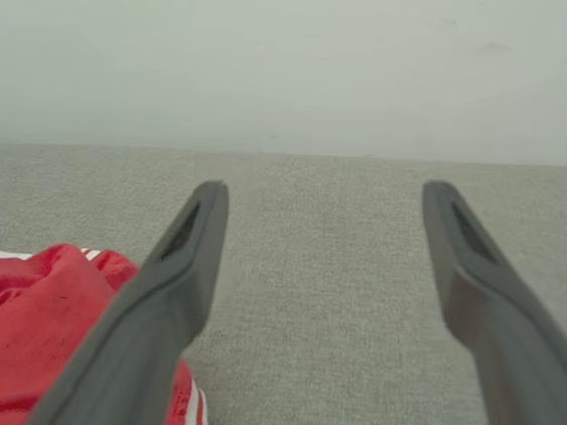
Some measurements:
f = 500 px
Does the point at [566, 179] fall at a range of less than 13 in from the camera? No
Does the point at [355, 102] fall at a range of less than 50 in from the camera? Yes
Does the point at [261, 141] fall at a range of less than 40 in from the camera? Yes
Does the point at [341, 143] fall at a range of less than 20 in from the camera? No
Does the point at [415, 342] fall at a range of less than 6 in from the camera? No
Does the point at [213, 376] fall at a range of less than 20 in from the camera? Yes
